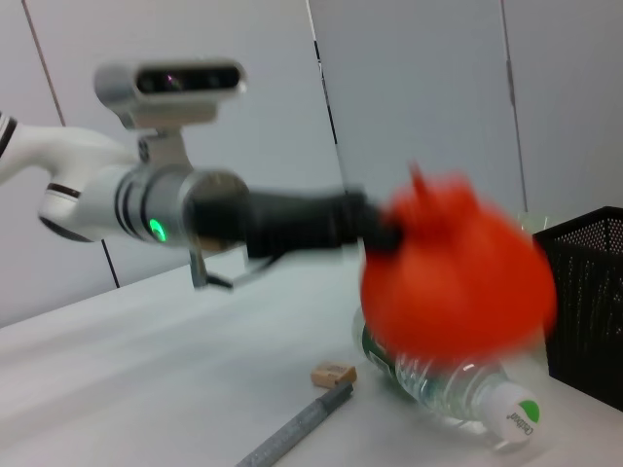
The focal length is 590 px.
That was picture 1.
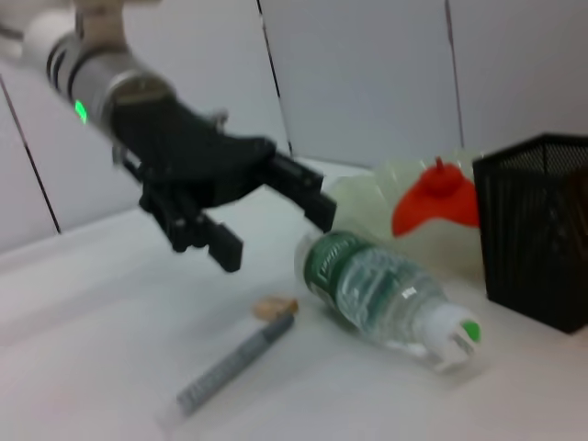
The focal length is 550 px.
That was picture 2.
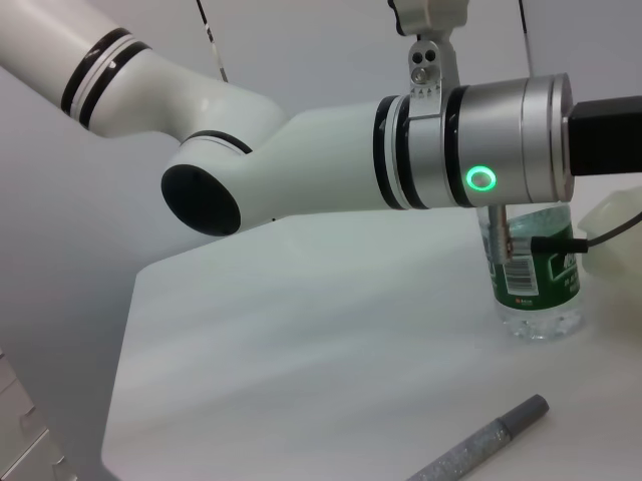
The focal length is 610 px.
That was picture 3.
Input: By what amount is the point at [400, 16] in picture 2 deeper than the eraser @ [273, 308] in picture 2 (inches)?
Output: Approximately 8.5 inches.
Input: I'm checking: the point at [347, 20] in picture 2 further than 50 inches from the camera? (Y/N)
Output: N.
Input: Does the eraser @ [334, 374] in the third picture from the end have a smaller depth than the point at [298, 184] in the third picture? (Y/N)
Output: N.
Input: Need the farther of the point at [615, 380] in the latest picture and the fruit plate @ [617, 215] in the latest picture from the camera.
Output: The fruit plate @ [617, 215] in the latest picture.
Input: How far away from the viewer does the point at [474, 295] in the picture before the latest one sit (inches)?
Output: Approximately 16.7 inches.
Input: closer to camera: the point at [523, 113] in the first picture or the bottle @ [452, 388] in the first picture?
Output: The bottle @ [452, 388] in the first picture.
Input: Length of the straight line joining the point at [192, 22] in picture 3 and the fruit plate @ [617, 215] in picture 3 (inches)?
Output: Approximately 21.2 inches.
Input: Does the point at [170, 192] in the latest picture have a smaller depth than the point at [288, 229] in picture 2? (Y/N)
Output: Y.
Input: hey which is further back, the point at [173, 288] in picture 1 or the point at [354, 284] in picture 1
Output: The point at [173, 288] in picture 1.
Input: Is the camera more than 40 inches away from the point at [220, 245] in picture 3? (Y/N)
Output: N.
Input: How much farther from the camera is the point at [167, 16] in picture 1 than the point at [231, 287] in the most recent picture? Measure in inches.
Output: 7.0 inches.
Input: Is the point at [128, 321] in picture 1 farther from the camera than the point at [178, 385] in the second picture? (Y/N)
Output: Y.
